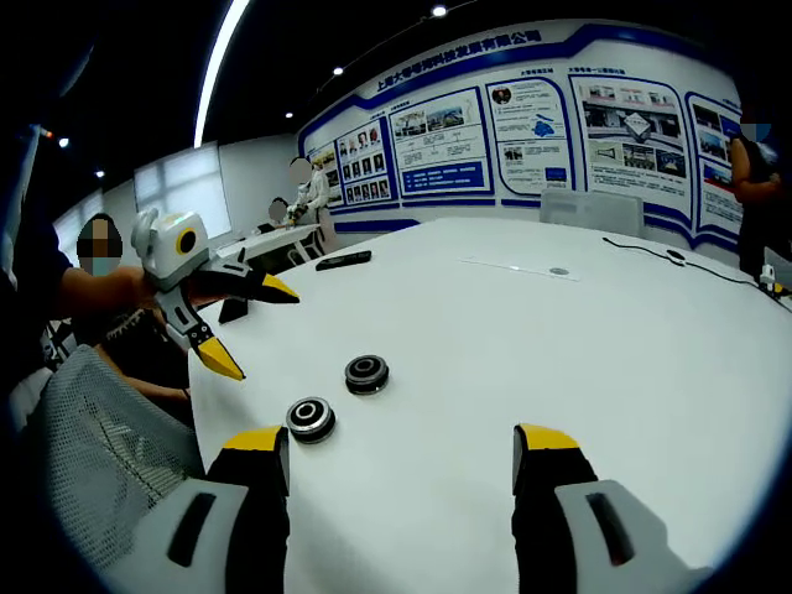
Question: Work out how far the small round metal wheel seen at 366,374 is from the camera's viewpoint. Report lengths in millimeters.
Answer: 241 mm

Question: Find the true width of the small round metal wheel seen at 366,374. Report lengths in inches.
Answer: 1.6 in

